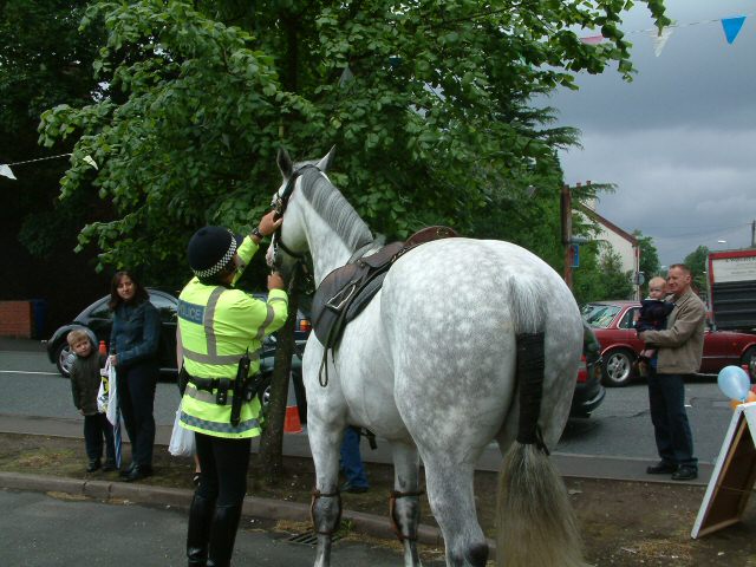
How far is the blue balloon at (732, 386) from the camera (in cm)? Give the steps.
Edge pixels: (734, 365), (734, 401)
Real size ≈ 22.8 cm
Size in the image = 401 − 365 = 36 px
Focal length ≈ 800 px
Distance = focal length × real size / size in the image = 800 × 22.8 / 36 = 506.7 cm
